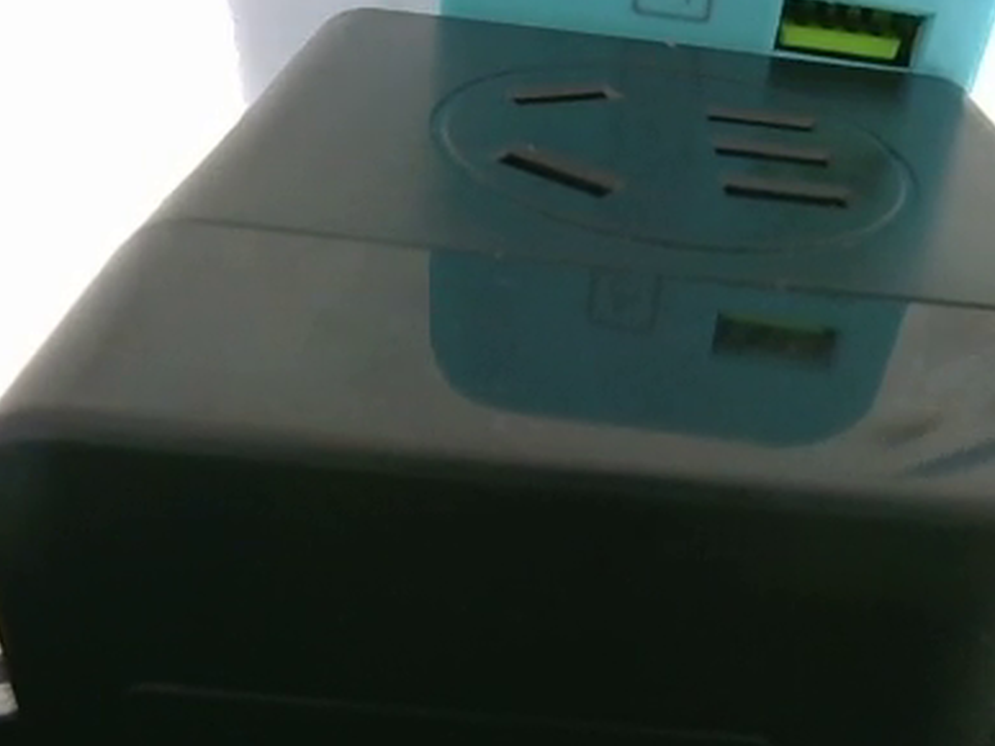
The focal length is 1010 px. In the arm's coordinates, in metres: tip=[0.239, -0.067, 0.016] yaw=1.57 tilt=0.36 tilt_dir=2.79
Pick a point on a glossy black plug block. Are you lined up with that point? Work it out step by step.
Glossy black plug block: at (613, 508)
Spot straight below the gripper: (590, 445)
Offset right in the picture ≈ -0.008 m (measured in the arm's xy plane; from this camera angle, the point appears right of the landing spot)
Offset up in the picture ≈ 0.063 m (measured in the arm's xy plane; from this camera angle, the point appears below the landing spot)
Picture right, in the arm's axes = (cos(yaw), sin(yaw)) = (cos(1.57), sin(1.57)) = (0.001, 1.000)
Picture up, in the arm's axes = (-sin(yaw), cos(yaw)) = (-1.000, 0.001)
Move = offset right × picture right + offset up × picture up = -0.008 × (0.001, 1.000) + 0.063 × (-1.000, 0.001) = (-0.063, -0.008) m
New position = tip + move = (0.239, -0.067) + (-0.063, -0.008) = (0.176, -0.075) m
Length of the move = √((-0.063)² + (-0.008)²) = 0.064 m
Lined up (within 0.02 m)? 0.064 ≥ 0.02, so no
